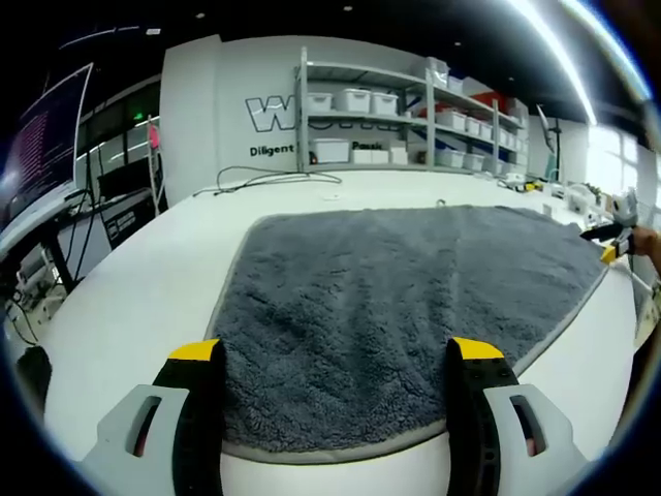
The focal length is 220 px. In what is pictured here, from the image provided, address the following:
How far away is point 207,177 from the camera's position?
2.120 meters

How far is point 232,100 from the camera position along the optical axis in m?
1.987

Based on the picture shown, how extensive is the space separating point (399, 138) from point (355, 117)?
1.062 m

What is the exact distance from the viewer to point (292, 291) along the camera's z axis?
168 millimetres

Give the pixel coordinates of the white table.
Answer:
[145,300]

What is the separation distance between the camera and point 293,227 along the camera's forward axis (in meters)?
0.288

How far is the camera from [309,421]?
7.6 centimetres

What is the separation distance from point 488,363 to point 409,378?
42 millimetres

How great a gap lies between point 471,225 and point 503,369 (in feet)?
0.965

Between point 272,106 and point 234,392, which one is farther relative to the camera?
point 272,106

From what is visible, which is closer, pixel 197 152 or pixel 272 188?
pixel 272 188

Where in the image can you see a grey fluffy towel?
(403, 300)

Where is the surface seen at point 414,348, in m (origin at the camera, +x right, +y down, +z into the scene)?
(0.047, 0.060, 0.113)

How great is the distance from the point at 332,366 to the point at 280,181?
2.545 ft

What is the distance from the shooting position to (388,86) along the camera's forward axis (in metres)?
2.305

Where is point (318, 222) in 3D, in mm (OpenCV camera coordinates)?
(-22, -34, 306)

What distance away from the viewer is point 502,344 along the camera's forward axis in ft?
0.334

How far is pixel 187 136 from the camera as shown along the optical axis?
183.8 centimetres

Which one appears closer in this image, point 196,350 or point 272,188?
point 196,350
